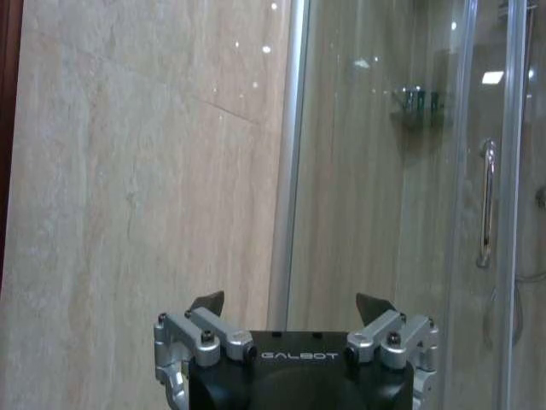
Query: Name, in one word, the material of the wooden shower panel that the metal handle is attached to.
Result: Glass
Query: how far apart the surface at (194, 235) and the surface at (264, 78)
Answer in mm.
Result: 311
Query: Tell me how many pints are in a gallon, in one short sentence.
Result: There are eight pints in a gallon.
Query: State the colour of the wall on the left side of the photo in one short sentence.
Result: The wall on the left is beige.
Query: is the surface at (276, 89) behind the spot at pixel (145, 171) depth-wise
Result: yes
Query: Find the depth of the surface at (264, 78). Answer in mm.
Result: 636
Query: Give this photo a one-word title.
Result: Bathroom
